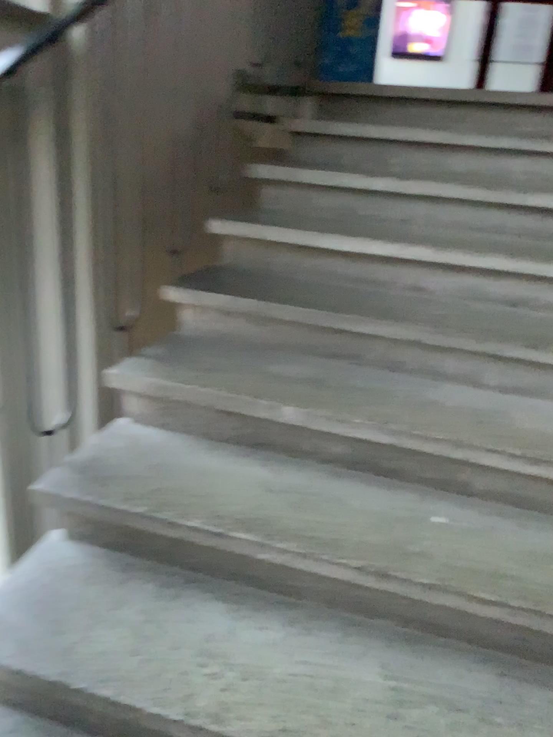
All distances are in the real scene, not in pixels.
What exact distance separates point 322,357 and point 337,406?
27cm

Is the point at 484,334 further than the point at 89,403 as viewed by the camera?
No

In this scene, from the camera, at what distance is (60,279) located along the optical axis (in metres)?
1.98

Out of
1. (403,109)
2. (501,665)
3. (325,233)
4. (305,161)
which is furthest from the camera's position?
(403,109)

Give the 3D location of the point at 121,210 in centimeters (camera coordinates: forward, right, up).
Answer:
(223, -56, 55)

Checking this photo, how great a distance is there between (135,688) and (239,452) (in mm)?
618

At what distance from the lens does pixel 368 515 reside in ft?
4.47

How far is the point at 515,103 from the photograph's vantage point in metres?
2.49

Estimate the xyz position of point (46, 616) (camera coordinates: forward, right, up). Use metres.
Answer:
(1.23, -0.46, -0.52)

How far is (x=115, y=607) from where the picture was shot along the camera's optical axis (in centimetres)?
127

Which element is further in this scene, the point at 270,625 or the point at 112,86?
the point at 112,86

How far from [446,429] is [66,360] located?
1288 millimetres

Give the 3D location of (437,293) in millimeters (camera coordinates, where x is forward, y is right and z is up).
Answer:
(1878, 499, 205)

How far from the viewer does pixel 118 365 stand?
1.71 meters

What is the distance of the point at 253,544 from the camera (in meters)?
1.27

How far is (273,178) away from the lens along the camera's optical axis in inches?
89.5

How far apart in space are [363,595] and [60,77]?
1691 millimetres

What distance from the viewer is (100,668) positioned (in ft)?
3.69

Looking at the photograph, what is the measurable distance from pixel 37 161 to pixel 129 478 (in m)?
1.03

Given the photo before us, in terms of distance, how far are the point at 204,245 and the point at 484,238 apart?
4.06 ft

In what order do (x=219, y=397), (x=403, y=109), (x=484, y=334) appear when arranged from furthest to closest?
1. (x=403, y=109)
2. (x=484, y=334)
3. (x=219, y=397)

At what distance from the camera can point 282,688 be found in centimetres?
112

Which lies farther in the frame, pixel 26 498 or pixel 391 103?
pixel 391 103
